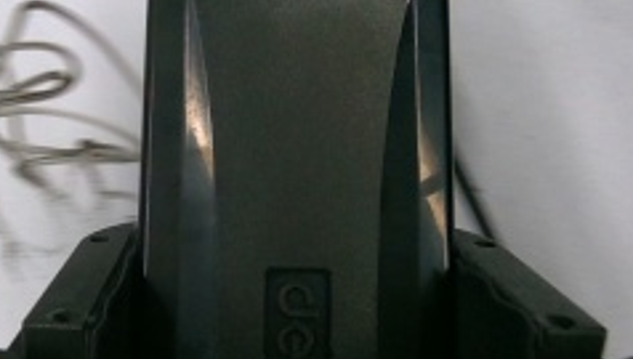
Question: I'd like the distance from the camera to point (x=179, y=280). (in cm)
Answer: Close to 7.5 cm.

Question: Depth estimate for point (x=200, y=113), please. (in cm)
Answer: I'd say 8.0 cm.

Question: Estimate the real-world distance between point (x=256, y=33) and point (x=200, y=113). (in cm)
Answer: Looks like 1.4 cm.

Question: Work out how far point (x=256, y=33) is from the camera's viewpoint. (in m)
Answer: Its depth is about 0.083 m.

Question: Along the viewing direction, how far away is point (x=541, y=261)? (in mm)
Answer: Roughly 131 mm.

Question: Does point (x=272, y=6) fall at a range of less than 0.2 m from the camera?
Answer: yes

